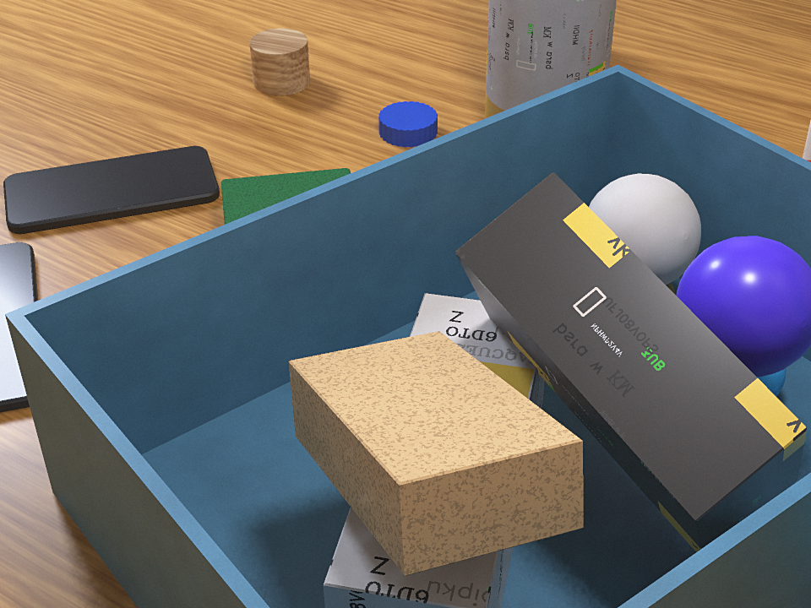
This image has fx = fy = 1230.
Is the spot at pixel (x=116, y=496) nearer to the camera than the spot at pixel (x=179, y=19), or the other way round? The spot at pixel (x=116, y=496).
Find the depth of the spot at pixel (x=641, y=583). In inches, please. 23 in.
Of the cap at (x=408, y=123) and the spot at pixel (x=500, y=203), which has the smaller depth? The spot at pixel (x=500, y=203).
